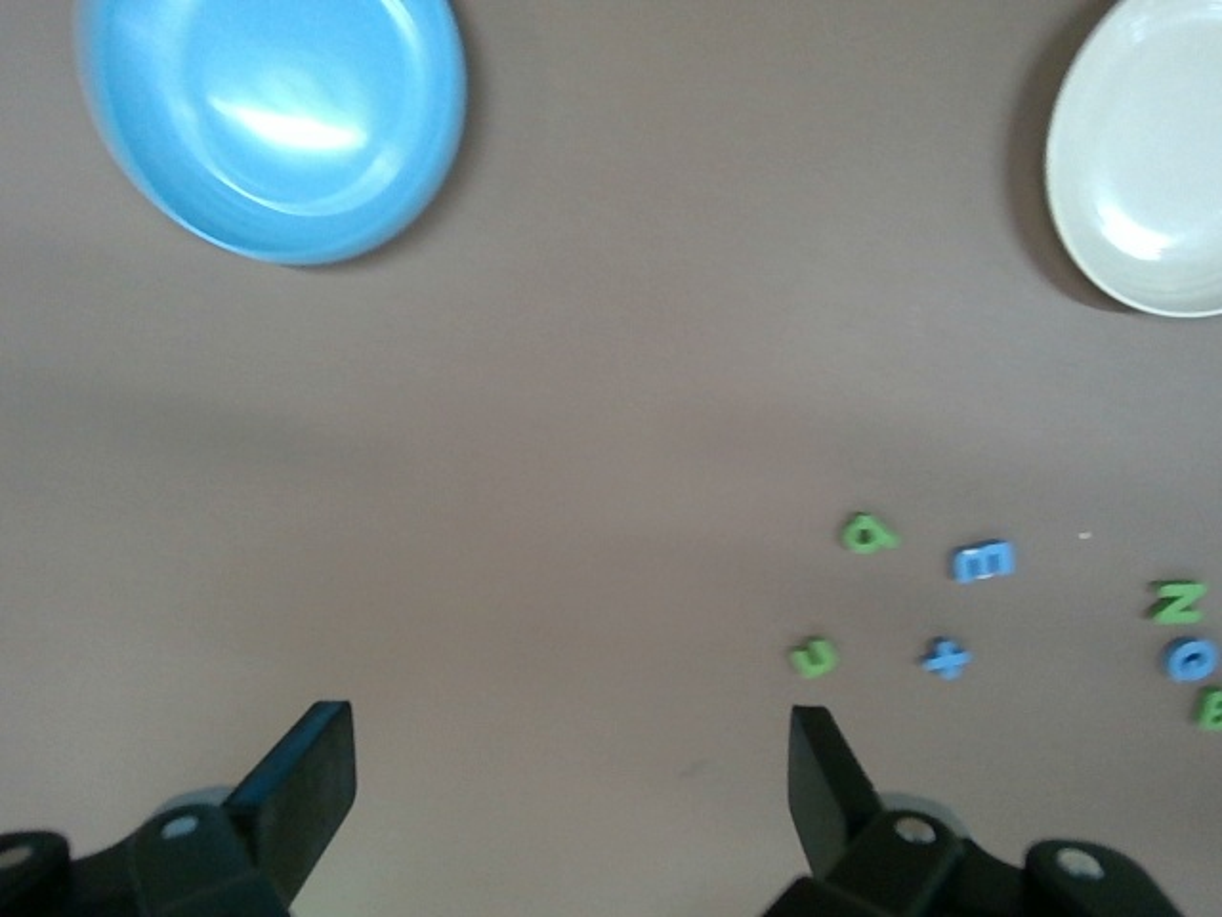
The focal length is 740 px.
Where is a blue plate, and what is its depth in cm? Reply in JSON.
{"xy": [291, 128], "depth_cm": 42.4}
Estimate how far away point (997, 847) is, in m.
0.567
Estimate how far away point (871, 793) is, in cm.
11.7
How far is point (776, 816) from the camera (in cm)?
55.0
